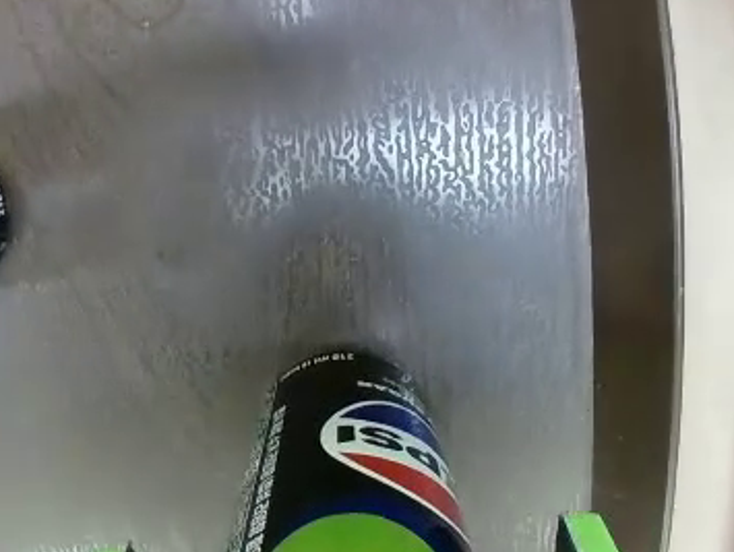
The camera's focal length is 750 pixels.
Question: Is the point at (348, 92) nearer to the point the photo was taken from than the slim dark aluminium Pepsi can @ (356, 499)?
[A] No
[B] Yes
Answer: [A] No

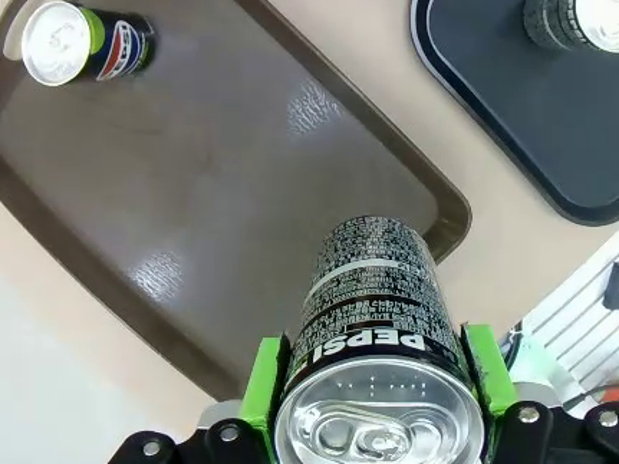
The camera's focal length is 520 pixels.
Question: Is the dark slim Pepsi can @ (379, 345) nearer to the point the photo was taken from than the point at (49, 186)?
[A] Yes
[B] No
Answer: [A] Yes

